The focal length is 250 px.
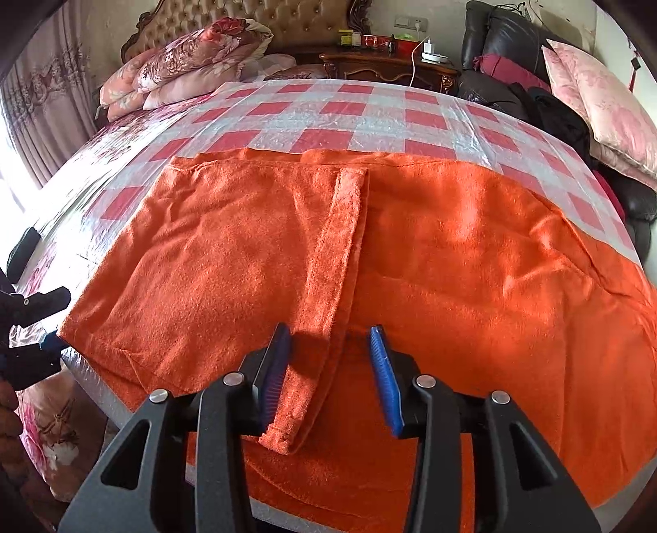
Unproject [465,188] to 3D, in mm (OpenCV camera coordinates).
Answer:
(97, -61, 158)

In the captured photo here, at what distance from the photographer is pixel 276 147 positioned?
0.799 feet

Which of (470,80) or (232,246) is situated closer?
(232,246)

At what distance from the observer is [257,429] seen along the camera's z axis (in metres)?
0.06

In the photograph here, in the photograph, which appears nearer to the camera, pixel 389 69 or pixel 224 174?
pixel 224 174

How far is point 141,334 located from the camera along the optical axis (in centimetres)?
12.5

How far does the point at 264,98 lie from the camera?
0.36 metres

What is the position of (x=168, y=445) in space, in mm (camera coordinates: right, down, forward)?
(-46, 49, 48)

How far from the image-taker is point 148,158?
0.28 meters

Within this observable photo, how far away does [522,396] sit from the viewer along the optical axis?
0.10 m

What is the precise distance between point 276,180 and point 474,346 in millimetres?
175

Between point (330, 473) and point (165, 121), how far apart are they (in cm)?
118.6

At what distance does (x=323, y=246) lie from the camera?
0.490ft

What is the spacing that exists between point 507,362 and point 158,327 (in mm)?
204

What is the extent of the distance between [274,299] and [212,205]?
0.328ft

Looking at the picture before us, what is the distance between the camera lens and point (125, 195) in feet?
0.77

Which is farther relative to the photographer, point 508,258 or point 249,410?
point 508,258

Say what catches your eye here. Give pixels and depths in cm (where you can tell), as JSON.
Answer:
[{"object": "narrow folded strip", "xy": [332, 262], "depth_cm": 14.2}, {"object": "black leather chair", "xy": [513, 82]}, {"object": "wooden nightstand", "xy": [386, 66], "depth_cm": 76.3}, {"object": "orange fleece pants", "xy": [410, 253], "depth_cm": 14.8}, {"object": "red-and-white checked plastic cover", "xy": [328, 114], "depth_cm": 29.1}]
